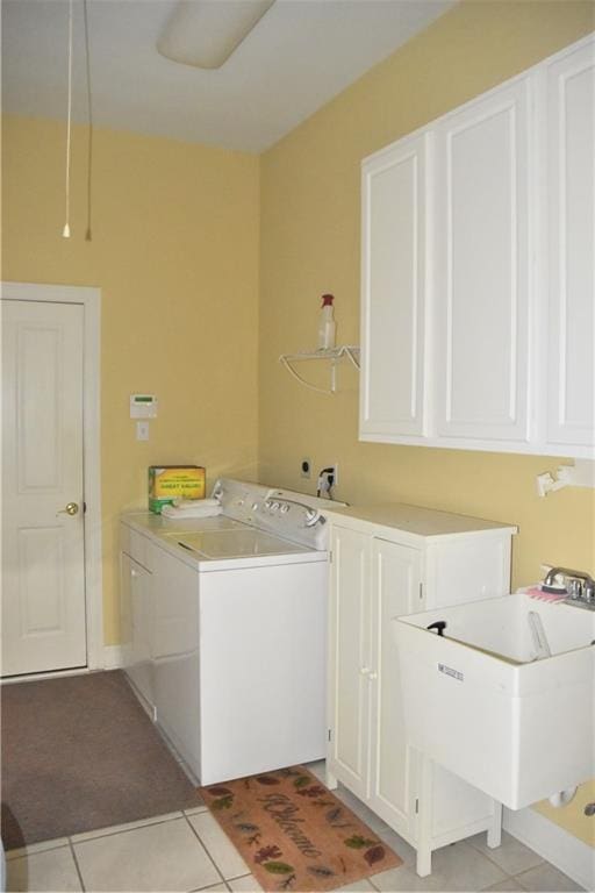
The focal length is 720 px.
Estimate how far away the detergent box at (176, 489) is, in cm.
398.8
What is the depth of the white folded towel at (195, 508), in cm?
374.4
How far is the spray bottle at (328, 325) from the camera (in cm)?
341.2
